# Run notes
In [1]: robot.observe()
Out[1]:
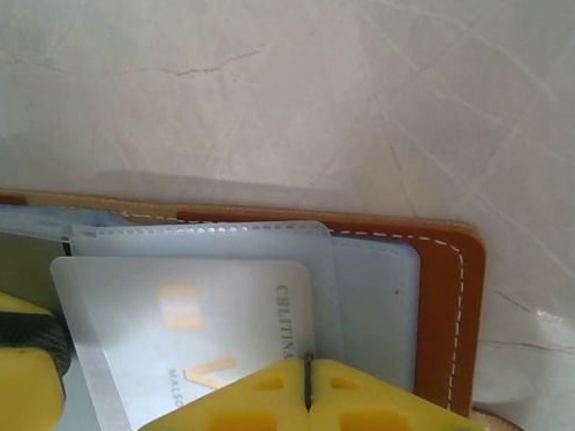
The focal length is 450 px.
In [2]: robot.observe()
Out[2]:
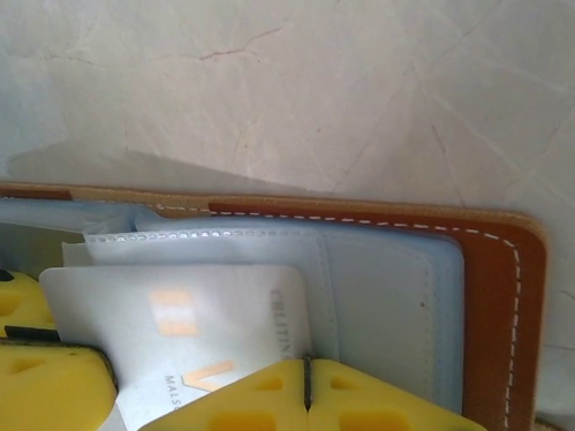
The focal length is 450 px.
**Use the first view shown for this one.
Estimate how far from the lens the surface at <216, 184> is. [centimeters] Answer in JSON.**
{"estimate_cm": 9.0}

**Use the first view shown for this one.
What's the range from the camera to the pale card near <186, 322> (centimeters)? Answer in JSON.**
{"estimate_cm": 9.4}

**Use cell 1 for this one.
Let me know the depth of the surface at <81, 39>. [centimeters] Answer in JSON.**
{"estimate_cm": 8.7}

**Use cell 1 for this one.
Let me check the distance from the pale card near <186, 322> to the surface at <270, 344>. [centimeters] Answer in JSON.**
{"estimate_cm": 1.8}

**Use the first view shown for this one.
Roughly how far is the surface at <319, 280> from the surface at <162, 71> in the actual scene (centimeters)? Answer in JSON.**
{"estimate_cm": 4.8}

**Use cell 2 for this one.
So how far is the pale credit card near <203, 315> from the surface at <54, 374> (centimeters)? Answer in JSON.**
{"estimate_cm": 3.0}

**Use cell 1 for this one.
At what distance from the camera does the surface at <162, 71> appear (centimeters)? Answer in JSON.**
{"estimate_cm": 8.4}

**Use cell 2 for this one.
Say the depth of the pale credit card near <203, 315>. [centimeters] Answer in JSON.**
{"estimate_cm": 9.2}

